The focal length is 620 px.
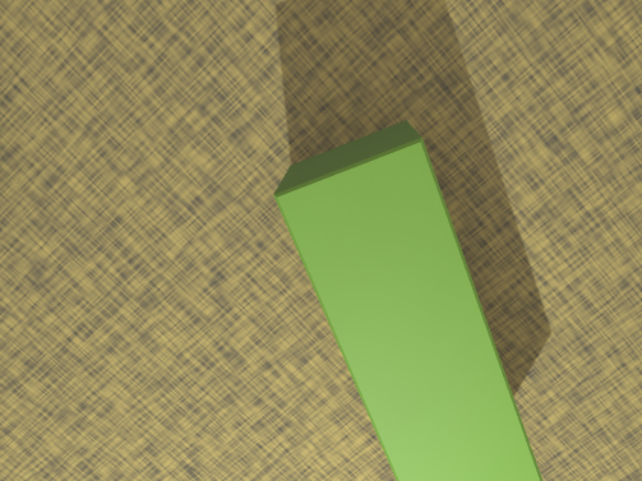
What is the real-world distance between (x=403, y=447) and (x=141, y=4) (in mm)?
222

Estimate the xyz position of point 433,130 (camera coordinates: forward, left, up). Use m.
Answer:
(0.289, -0.052, 0.051)

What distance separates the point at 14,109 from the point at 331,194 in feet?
0.544

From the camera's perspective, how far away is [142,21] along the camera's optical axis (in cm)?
28.2

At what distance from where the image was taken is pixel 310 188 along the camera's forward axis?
8.95 inches

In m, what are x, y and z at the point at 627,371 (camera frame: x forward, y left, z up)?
(0.317, -0.160, -0.069)

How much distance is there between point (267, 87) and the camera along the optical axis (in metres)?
0.287

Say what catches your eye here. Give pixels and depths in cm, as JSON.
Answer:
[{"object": "block", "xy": [410, 324], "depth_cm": 24.0}]

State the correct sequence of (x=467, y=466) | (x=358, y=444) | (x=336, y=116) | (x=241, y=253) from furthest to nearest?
(x=358, y=444), (x=241, y=253), (x=336, y=116), (x=467, y=466)

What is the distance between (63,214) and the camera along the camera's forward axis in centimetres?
30.8

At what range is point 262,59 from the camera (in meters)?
0.284

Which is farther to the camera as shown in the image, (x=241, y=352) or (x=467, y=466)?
(x=241, y=352)

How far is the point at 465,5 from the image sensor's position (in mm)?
273

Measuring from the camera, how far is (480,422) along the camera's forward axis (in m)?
0.251

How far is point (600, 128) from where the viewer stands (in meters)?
0.284

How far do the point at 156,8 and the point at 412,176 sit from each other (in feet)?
0.470

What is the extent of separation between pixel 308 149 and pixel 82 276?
0.427 ft
